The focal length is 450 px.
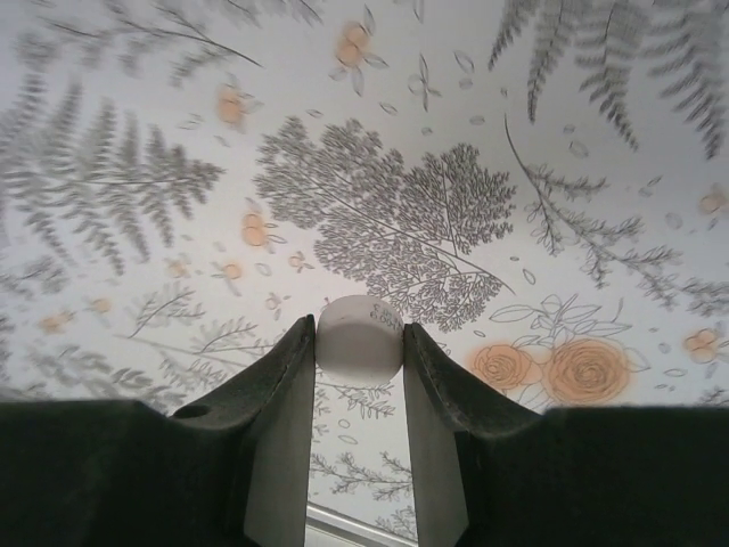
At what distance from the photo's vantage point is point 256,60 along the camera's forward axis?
19.6 cm

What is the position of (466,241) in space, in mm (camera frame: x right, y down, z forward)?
(46, -14, 208)

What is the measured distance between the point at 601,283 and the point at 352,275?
117mm

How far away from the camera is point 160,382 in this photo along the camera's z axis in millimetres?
271

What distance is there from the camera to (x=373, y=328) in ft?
0.449

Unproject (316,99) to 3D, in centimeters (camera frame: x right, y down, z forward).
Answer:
(-2.2, -7.6, 19.8)

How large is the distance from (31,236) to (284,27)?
18.6 cm

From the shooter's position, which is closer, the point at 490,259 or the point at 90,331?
the point at 490,259

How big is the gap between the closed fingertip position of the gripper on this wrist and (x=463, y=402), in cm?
7.3

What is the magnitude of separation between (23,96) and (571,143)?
0.858 ft

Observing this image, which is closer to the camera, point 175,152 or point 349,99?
point 349,99

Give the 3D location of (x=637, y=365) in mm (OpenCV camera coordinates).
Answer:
(131, 45, 215)

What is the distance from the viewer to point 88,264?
0.250 meters

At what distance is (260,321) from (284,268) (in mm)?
36

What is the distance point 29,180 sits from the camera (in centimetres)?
23.8

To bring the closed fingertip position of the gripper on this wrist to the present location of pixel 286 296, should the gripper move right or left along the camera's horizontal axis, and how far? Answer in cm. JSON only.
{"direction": "left", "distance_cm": 4.0}

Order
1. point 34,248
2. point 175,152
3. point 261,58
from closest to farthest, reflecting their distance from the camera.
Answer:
point 261,58 < point 175,152 < point 34,248

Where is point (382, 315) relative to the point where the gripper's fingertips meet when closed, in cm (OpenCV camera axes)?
(0.7, -0.6, -0.8)

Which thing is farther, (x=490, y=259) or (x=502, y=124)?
(x=490, y=259)

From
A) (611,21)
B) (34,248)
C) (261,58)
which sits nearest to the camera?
(611,21)

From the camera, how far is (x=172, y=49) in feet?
0.660

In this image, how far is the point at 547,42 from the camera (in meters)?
0.175

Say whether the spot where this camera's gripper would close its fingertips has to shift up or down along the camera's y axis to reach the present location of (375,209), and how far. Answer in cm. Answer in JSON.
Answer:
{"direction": "up", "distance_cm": 4.8}

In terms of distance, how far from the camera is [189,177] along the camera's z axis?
0.221 m

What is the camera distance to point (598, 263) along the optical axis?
0.201m

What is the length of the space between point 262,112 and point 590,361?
0.645ft

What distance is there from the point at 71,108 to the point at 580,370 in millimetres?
284
